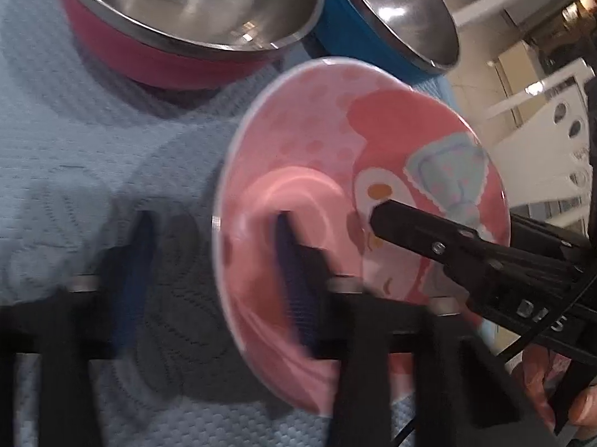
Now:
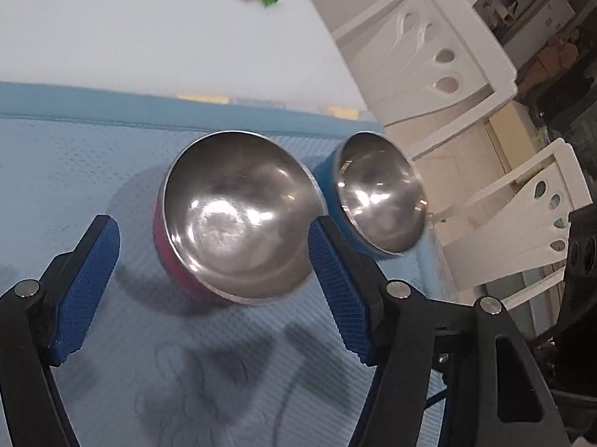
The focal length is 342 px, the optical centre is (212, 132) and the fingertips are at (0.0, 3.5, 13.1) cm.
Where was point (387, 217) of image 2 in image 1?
[405, 36]
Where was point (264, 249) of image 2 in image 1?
[228, 14]
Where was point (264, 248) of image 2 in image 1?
[228, 13]
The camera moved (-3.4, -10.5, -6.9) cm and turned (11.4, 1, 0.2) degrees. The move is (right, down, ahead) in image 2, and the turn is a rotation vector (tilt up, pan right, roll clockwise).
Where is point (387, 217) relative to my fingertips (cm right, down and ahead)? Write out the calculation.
Match in image 1: (405, 36)
Lens distortion: too large to triangulate
Estimated depth ≈ 28.9 cm
Right of the camera ≈ 16.7 cm
Down from the camera ≈ 8.1 cm
Offset = (right, down, depth) - fingertips = (16.7, 8.1, 28.9) - (0.0, 3.5, 13.1) = (16.7, 4.6, 15.8) cm
Between the fingers? no
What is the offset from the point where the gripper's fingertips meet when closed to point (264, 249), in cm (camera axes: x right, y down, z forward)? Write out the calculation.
Match in image 1: (228, 14)
Lens distortion: small
Corrected for the turn = (228, 14) rotated by (-11.4, -1, -0.2) degrees = (221, 86)
Parallax in y = 86 - 249 = -163 px
Pixels from centre = 86 - 132 = -46 px
Depth = (focal length · move down - pixels from centre · move ahead) / parallax = (342 · (-10.5) - (-46) · (-6.9)) / (-163) = (-3591 - 317.4) / (-163) = -3908.4 / (-163) = 24.0 cm
Right of the camera ≈ 3.8 cm
Down from the camera ≈ 8.7 cm
Offset = (right, down, depth) - fingertips = (3.8, 8.7, 24.0) - (0.0, 3.5, 13.1) = (3.8, 5.2, 10.9) cm
Between the fingers? no
